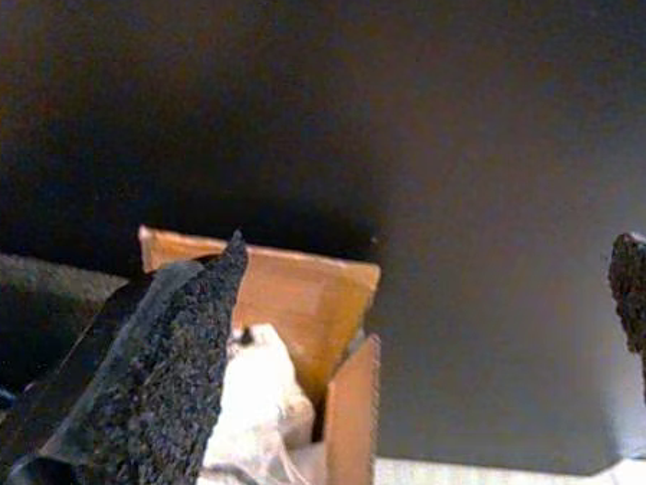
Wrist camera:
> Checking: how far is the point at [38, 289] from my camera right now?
Approx. 440 mm.
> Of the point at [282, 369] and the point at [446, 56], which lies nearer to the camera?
The point at [446, 56].
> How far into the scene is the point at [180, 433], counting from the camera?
Approx. 80 mm.
